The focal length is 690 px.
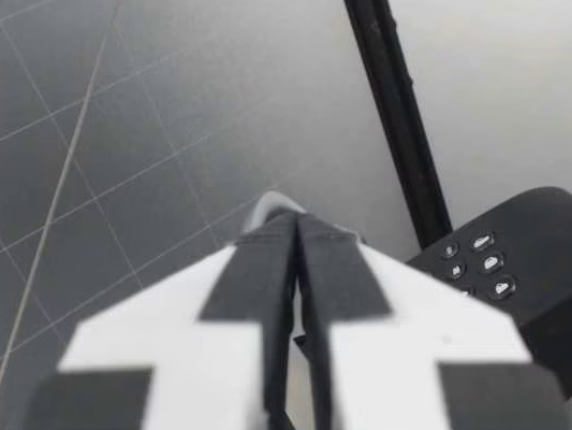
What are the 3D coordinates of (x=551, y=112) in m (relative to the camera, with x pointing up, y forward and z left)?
(0.076, 0.502, -0.197)

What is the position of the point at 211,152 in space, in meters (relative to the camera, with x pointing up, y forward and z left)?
(0.036, 0.394, 0.042)

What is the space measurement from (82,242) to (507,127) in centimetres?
31.5

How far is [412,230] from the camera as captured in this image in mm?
497

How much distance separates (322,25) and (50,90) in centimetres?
17.4

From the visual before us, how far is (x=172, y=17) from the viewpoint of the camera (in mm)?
368

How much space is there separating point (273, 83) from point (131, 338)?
356 millimetres

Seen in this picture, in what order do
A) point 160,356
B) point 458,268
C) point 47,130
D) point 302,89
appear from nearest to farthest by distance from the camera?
1. point 160,356
2. point 458,268
3. point 47,130
4. point 302,89

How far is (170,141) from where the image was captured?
0.377 metres

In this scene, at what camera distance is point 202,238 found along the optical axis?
401 mm

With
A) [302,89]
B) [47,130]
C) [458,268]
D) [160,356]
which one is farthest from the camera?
[302,89]

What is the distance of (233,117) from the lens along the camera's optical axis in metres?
0.398

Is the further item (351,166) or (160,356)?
(351,166)

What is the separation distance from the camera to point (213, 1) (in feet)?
1.248

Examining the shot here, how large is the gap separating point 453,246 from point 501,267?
0.104 feet

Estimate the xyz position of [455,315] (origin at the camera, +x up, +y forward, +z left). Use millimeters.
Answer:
(-10, 71, -18)

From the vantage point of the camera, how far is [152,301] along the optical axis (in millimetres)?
76

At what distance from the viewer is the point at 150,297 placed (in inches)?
3.05

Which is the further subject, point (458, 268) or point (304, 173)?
point (304, 173)

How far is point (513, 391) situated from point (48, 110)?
0.318m

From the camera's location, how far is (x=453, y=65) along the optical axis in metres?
0.466

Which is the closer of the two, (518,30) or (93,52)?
(93,52)

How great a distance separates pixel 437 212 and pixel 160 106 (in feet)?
0.707
